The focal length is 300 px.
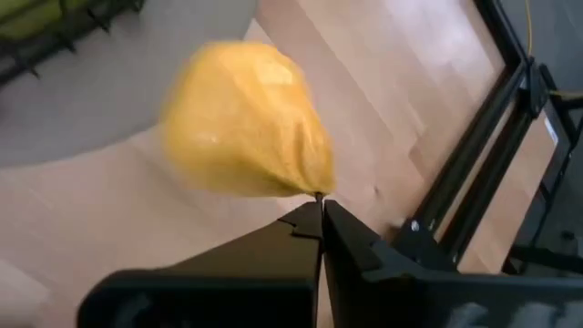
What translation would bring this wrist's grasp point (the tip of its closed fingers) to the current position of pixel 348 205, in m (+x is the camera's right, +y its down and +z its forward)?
(0.045, 0.020, 0.175)

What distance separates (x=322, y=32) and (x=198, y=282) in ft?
0.926

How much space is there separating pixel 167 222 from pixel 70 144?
3.14 inches

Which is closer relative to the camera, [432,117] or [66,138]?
[66,138]

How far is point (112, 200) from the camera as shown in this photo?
0.651 feet

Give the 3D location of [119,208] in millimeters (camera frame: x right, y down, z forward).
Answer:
(-117, 29, 200)

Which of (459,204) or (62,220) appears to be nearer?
(62,220)

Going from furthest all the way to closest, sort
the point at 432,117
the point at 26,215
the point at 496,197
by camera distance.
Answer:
1. the point at 496,197
2. the point at 432,117
3. the point at 26,215

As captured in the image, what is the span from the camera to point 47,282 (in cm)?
18.2

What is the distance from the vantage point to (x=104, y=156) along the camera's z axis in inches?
7.74

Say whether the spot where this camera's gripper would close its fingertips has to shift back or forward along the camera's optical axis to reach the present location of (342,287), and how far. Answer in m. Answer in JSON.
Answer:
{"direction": "back", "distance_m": 0.032}

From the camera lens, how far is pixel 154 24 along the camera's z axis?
0.213 m

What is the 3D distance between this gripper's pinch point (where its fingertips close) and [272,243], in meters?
0.044

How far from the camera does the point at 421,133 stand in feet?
1.086

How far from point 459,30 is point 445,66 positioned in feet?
0.186

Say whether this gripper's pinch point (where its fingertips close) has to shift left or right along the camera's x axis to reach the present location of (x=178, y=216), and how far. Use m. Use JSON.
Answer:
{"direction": "left", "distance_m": 0.093}

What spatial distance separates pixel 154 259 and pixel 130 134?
3.52 inches

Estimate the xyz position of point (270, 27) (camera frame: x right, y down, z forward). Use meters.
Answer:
(-0.018, -0.118, 0.254)

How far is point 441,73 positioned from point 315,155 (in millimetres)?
309

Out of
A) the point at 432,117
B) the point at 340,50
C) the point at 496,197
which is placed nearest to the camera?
the point at 340,50

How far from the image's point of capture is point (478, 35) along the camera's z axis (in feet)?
1.259

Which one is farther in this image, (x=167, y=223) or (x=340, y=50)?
(x=340, y=50)

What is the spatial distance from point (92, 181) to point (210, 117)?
0.125 meters

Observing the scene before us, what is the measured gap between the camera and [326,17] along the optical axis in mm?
280

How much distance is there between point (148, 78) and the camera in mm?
210

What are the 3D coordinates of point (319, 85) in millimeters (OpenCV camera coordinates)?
(26, -74, 274)

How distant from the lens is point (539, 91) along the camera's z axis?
0.417 meters
